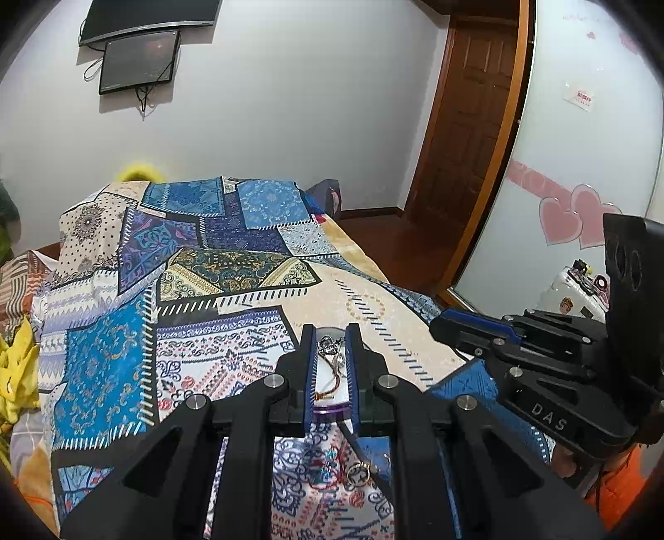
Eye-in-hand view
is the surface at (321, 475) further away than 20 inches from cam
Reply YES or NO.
NO.

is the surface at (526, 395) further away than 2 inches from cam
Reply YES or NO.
YES.

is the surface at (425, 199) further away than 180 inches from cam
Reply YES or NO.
NO.

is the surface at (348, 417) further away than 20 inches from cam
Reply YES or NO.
NO.

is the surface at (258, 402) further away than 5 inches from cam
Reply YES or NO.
NO.

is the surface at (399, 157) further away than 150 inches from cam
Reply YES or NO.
NO.

